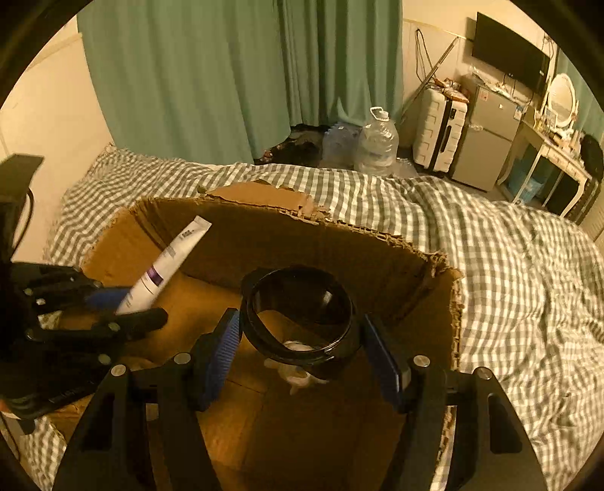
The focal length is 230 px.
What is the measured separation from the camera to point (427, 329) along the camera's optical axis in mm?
124

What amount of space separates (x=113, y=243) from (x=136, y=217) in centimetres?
3.4

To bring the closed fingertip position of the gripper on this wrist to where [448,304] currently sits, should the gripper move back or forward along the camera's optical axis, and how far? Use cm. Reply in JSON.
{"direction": "back", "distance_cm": 2.3}

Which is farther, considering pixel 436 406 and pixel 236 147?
pixel 236 147

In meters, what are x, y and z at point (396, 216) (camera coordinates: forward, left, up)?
(0.324, -0.141, 0.054)

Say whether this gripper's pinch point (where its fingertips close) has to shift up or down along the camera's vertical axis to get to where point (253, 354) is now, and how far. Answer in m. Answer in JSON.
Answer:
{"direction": "down", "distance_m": 0.073}

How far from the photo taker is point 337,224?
0.439 ft

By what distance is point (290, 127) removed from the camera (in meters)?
1.900

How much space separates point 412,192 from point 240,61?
1273 mm

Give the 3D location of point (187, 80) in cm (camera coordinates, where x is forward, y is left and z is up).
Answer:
(72.5, 50.5, 76.3)

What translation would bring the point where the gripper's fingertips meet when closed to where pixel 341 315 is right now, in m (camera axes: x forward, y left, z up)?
(-0.013, -0.019, 0.004)

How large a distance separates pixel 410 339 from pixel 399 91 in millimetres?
1899

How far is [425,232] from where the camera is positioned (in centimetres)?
29.3

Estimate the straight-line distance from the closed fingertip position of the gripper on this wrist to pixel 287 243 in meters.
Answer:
0.054

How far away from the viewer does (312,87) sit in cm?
160.0

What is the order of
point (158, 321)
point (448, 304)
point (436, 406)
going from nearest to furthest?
point (436, 406)
point (448, 304)
point (158, 321)

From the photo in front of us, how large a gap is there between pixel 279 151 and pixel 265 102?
0.384m

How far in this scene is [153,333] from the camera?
0.236 meters

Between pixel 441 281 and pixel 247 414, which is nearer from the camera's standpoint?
pixel 441 281

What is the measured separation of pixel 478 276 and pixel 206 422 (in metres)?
0.364

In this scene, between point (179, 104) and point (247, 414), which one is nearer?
point (247, 414)

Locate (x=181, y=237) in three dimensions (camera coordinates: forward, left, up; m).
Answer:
(0.144, 0.082, 0.011)

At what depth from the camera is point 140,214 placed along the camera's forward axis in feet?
0.575

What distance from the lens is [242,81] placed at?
106.2cm

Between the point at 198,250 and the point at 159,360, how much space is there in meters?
0.152

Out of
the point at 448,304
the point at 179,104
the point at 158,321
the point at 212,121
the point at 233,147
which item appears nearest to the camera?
the point at 448,304

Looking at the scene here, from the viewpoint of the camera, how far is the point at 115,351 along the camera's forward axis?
0.307 feet
